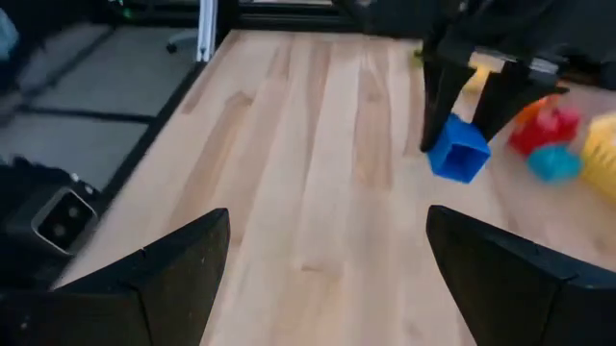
In a selfie-style mirrored version of this photo, is the red toy @ [544, 130] on the left side?
Answer:
yes
If the red toy @ [544, 130] were reflected across the gripper in the camera view, which side of the gripper would it end up on, right or left?
Answer:
left
